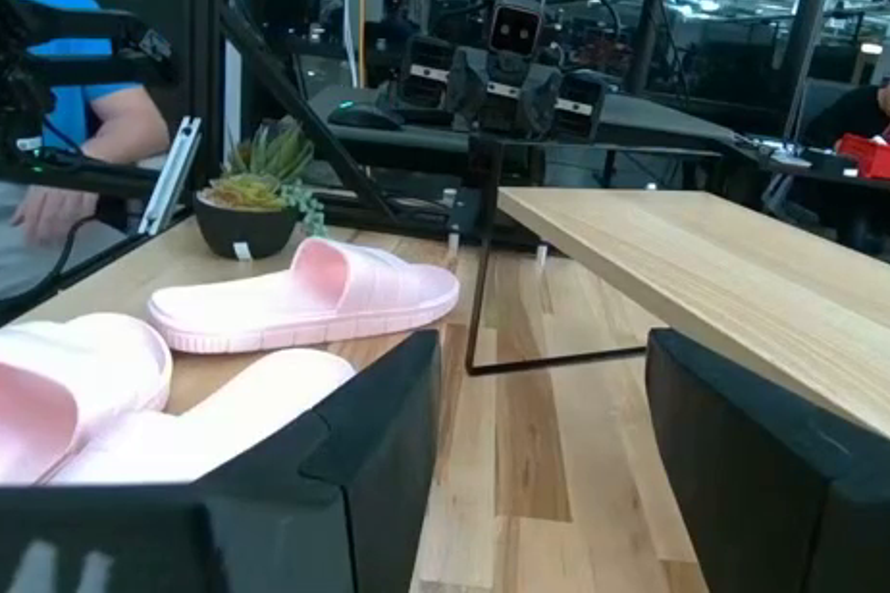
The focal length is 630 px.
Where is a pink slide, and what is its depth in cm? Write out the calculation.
Position in the image: (351, 293)
Edge pixels: (150, 315), (449, 271)
Span in pixels = √((449 - 150)² + (315 - 271)²) = 302 px
Real span ≈ 24.9 cm
Depth = focal length · real span / span in pixels = 630 · 24.9 / 302 = 51.9 cm
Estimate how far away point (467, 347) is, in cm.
51.2
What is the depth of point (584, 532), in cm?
34.1
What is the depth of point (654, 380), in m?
0.101
